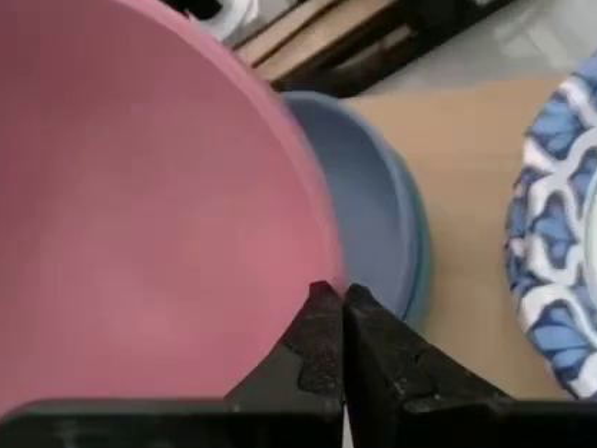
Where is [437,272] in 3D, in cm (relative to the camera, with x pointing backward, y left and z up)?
(-25.4, -7.6, -2.7)

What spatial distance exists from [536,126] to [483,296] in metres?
0.098

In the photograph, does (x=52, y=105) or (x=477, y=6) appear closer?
(x=52, y=105)

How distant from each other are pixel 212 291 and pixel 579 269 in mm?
136

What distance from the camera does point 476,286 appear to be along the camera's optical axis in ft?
0.790

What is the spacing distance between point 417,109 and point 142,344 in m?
0.220

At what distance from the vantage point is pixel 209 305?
0.138 metres

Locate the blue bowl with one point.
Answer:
(375, 216)

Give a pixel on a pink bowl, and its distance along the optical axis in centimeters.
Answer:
(79,181), 14.1 centimeters

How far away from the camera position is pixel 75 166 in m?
0.139

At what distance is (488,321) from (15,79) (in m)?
0.222

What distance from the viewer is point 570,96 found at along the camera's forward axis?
6.73 inches

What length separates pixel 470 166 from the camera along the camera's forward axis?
0.261 metres

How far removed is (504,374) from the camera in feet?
0.726

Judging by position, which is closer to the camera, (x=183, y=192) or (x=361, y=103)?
(x=183, y=192)

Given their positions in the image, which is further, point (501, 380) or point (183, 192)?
point (501, 380)

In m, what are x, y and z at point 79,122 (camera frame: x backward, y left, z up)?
(-0.130, 0.062, 0.029)

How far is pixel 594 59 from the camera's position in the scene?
0.555 feet

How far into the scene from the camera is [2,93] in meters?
0.126
